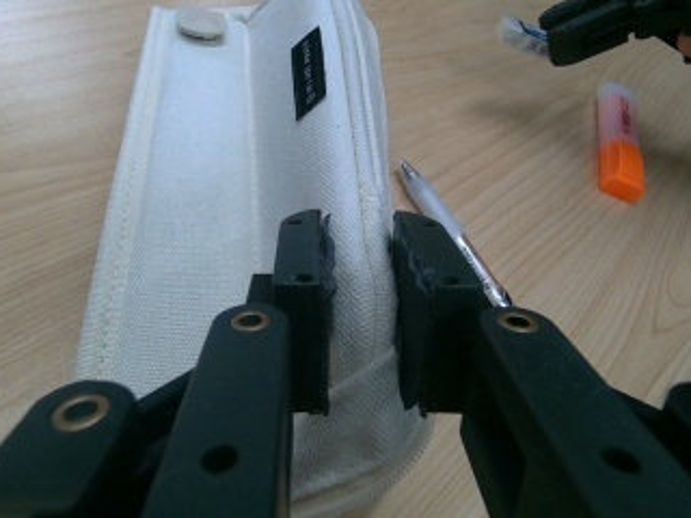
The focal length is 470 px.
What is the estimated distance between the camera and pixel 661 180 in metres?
0.321

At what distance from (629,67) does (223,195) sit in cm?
39.6

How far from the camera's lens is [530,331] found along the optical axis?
74mm

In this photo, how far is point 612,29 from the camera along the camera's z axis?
0.265 meters

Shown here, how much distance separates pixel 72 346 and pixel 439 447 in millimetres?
134

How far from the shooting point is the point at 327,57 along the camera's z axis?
166mm

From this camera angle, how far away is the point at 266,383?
0.202ft

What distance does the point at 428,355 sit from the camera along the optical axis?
0.086 meters

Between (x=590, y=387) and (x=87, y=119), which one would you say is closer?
(x=590, y=387)

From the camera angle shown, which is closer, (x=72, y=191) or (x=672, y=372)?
(x=72, y=191)

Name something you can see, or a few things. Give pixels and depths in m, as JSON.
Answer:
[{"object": "case", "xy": [217, 162], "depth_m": 0.204}]

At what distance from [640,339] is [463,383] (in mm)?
187

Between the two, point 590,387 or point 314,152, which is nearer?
point 590,387

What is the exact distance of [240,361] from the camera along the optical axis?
0.215 ft

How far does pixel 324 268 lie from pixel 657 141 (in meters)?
0.359

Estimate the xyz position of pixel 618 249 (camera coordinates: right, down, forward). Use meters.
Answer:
(0.152, -0.005, 0.266)

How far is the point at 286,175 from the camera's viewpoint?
172 millimetres

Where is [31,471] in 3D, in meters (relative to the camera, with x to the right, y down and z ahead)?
(-0.034, 0.023, 0.048)
